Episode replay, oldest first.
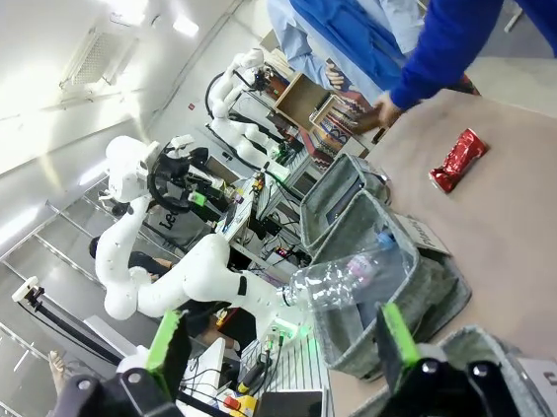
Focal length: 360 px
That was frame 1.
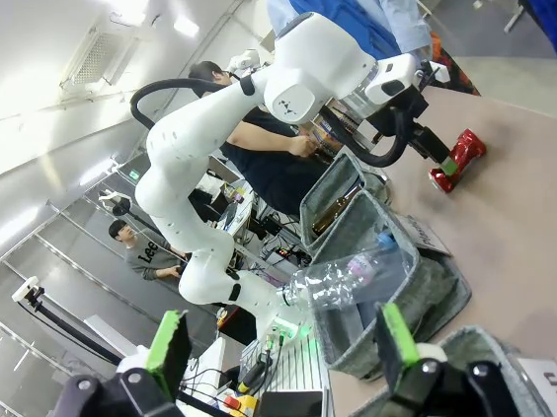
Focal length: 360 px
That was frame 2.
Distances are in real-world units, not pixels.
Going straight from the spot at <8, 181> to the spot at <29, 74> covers 1.17 m.
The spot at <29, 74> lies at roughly 2.12 m from the camera.
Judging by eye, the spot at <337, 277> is 0.59 m from the camera.
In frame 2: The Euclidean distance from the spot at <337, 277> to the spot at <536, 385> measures 0.39 m.
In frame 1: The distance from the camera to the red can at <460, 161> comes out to 0.60 m.
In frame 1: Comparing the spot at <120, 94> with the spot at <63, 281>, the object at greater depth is the spot at <120, 94>.
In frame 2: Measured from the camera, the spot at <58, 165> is 3.45 m away.
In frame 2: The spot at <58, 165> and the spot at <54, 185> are 0.25 m apart.
